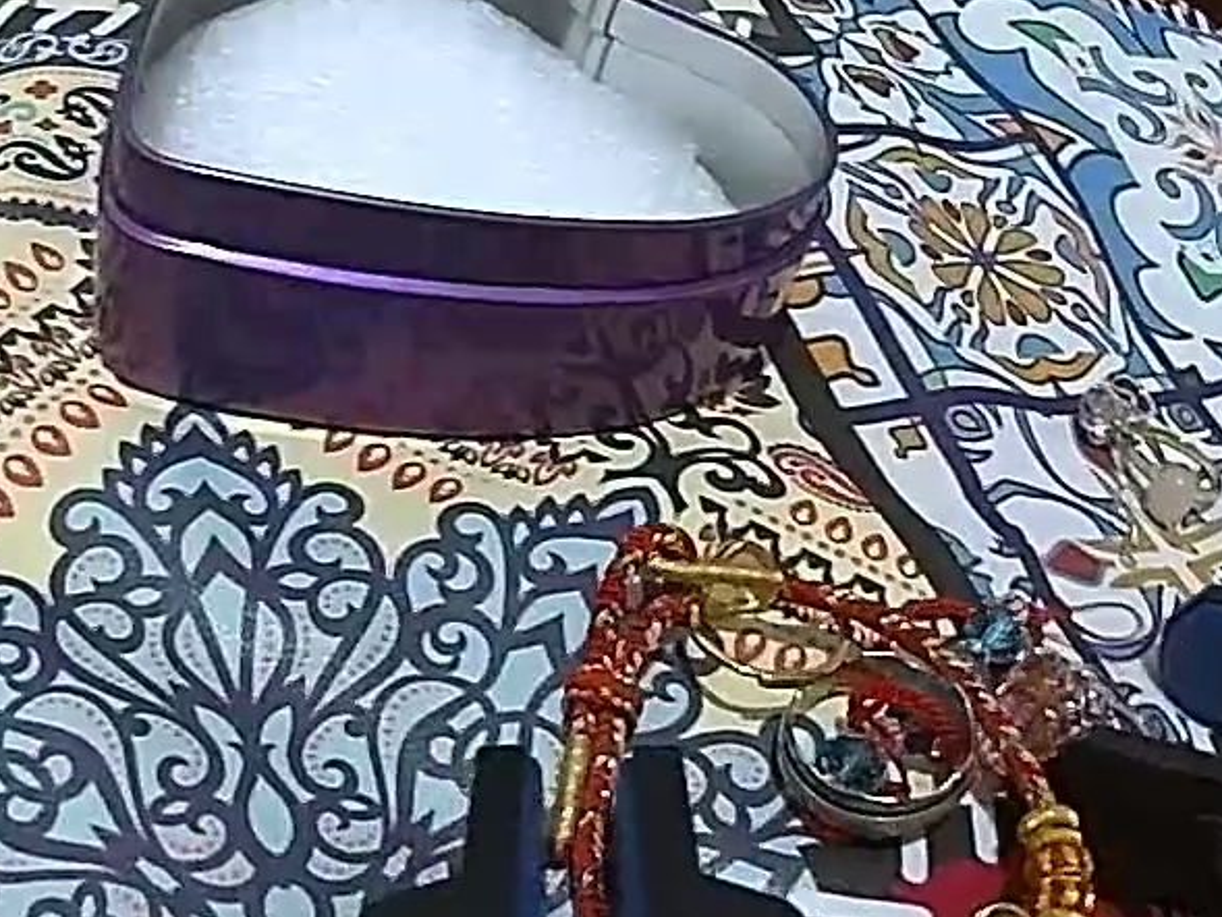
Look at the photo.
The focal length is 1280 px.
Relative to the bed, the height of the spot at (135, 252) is 2.0 centimeters.
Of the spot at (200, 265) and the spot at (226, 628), the spot at (226, 628) is lower.
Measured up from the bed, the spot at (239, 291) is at 1.7 centimeters.
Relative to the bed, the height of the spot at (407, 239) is 2.7 centimeters.
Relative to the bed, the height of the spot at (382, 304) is 1.8 centimeters.
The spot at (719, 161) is 2.0 centimeters above the bed.
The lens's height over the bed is 12.2 centimeters.
